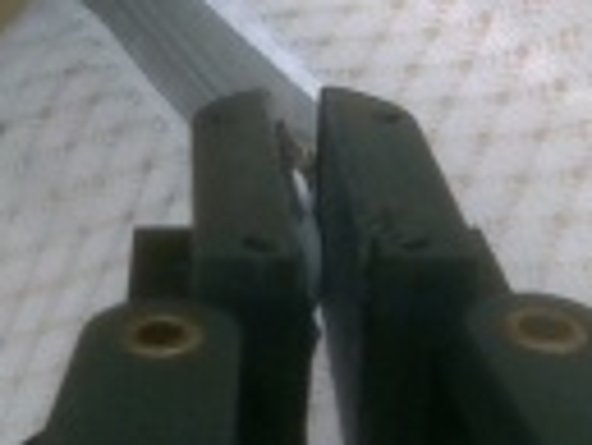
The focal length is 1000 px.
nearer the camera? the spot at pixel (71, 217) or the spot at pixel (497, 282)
The spot at pixel (497, 282).
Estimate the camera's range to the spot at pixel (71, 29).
6.1 inches.
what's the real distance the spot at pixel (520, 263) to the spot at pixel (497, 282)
2.2 inches.
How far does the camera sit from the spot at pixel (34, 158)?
6.0 inches.
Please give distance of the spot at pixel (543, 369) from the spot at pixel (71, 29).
4.3 inches.
